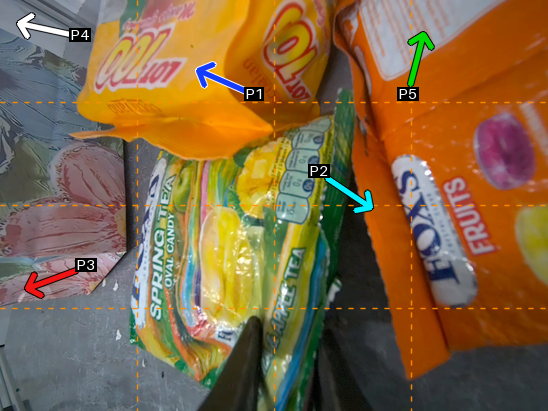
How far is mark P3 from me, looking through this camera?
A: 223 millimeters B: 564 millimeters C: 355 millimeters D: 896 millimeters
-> A
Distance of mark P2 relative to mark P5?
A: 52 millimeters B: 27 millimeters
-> A
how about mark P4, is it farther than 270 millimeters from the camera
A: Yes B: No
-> A
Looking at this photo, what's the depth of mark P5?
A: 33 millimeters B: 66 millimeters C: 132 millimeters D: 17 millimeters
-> B
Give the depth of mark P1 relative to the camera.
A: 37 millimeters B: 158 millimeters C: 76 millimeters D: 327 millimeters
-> C
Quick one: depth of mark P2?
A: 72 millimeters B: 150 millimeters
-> A
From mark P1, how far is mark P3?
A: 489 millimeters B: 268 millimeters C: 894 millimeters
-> B
